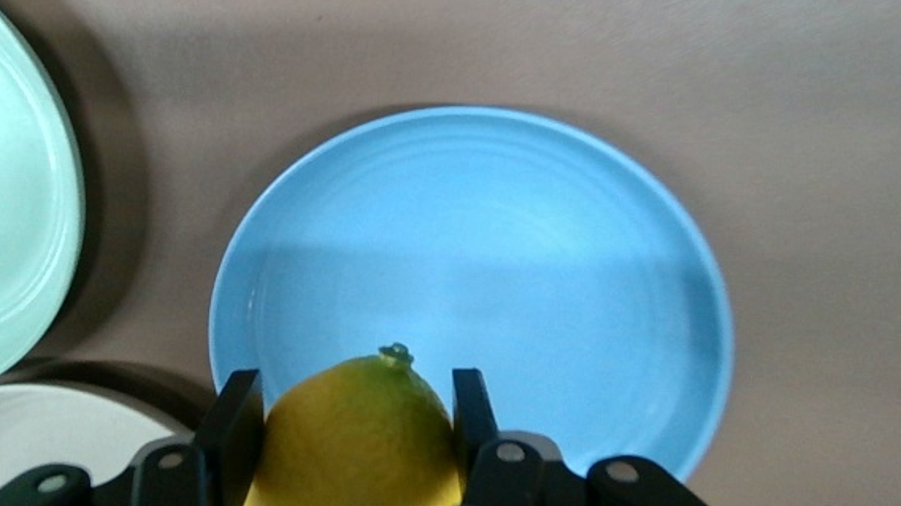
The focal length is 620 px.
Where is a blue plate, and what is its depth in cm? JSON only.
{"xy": [483, 237], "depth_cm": 23.5}
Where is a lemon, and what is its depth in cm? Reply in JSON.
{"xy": [356, 471], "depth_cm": 12.6}
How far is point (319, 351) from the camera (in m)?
0.249
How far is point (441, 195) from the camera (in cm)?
23.2
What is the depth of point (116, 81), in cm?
24.5
